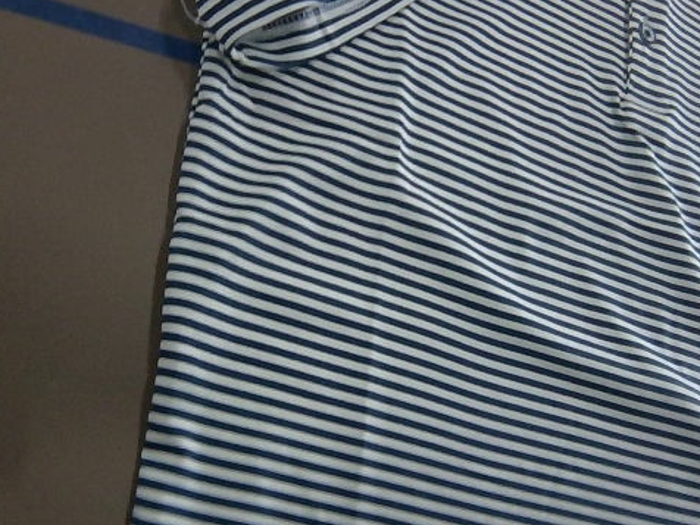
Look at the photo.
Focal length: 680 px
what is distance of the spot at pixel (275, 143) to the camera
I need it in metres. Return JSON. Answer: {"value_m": 0.269}
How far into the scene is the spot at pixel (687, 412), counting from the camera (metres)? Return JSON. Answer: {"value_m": 0.318}
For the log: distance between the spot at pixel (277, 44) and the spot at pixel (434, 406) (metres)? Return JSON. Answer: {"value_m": 0.157}
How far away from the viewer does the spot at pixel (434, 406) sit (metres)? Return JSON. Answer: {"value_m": 0.273}
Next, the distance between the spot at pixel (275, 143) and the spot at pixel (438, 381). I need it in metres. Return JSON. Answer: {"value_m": 0.115}
